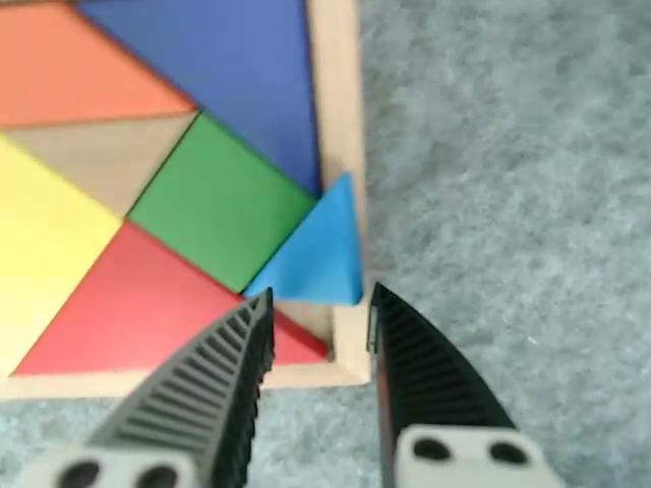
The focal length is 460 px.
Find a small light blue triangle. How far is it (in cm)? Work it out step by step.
Position in the image: (319, 255)
Edge pixels: (294, 231), (362, 287)
Size in pixels = √((362 - 294)² + (287 - 231)²) = 88 px
True size ≈ 2.5 cm
Distance = focal length · true size / size in pixels = 460 · 2.5 / 88 = 13.1 cm
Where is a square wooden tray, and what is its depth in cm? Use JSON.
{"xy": [337, 101], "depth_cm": 11.5}
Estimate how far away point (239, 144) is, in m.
0.12
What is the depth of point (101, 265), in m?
0.13
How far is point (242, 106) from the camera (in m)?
0.12
